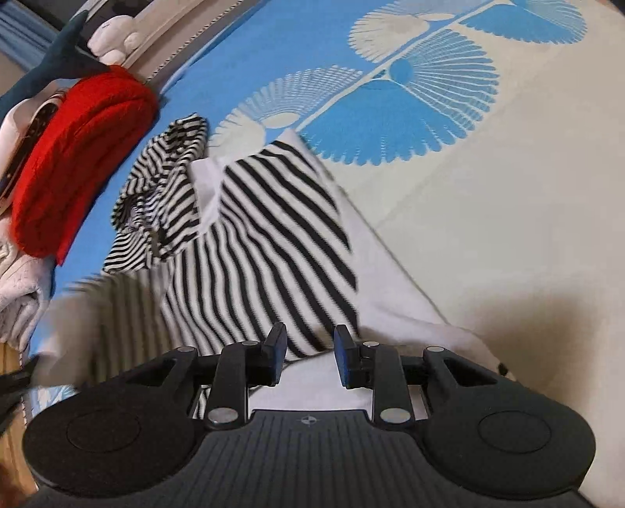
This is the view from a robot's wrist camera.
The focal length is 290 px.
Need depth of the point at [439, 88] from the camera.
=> 10.0in
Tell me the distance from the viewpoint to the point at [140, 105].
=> 22.0in
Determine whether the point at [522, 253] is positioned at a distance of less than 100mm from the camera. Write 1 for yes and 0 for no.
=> 0
